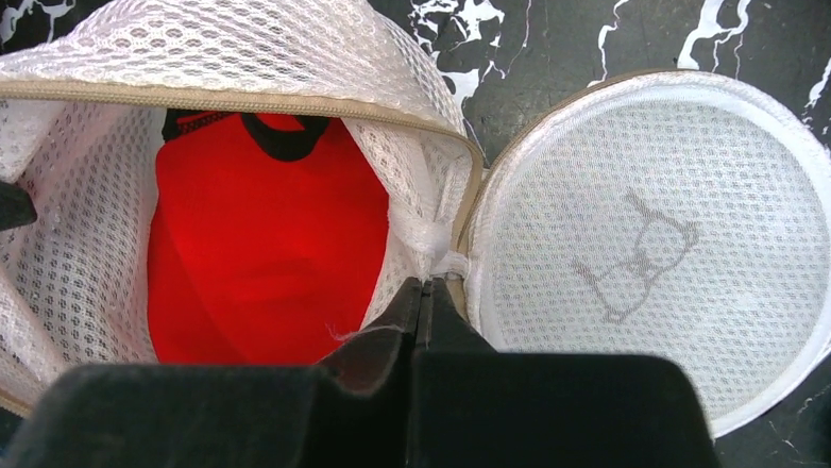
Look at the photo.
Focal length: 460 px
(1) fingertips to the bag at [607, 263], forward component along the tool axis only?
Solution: ~41 millimeters.
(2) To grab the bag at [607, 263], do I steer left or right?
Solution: Right.
